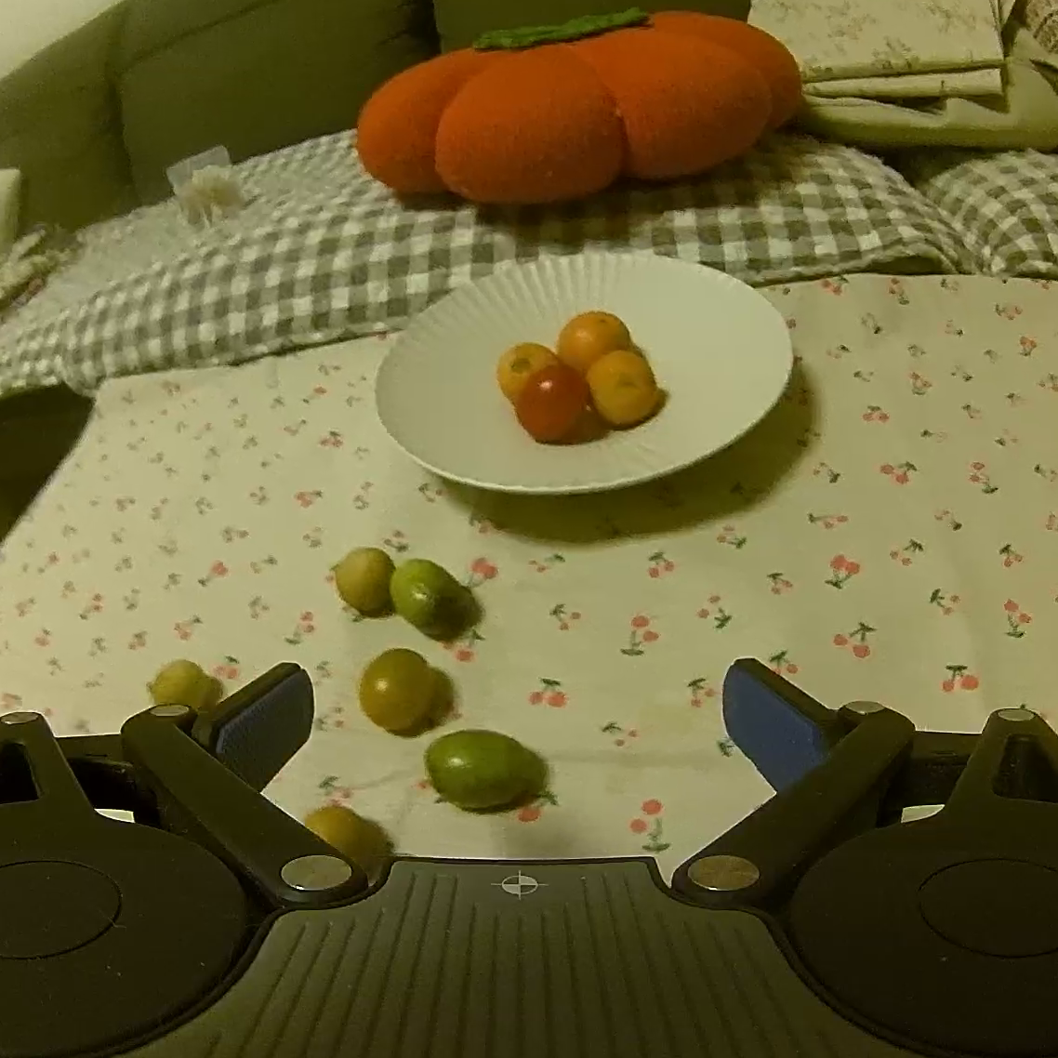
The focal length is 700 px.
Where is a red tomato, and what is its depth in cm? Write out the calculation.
Position in the image: (554, 400)
Edge pixels: (532, 437), (570, 369)
Span in the image = √((570 - 532)² + (437 - 369)²) = 78 px
Actual span ≈ 3.7 cm
Distance = focal length · actual span / span in the image = 700 · 3.7 / 78 = 33.2 cm
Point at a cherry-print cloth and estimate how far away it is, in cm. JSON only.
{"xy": [983, 504], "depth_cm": 25.8}
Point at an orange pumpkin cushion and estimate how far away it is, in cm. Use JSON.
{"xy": [564, 110], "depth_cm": 38.9}
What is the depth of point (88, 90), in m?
0.891
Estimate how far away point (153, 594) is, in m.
0.336
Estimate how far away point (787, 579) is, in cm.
25.9
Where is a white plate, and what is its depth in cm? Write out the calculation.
Position in the image: (714, 340)
Edge pixels: (377, 393), (792, 352)
Span in the image = √((792 - 377)² + (393 - 352)²) = 417 px
Actual span ≈ 20.5 cm
Distance = focal length · actual span / span in the image = 700 · 20.5 / 417 = 34.4 cm
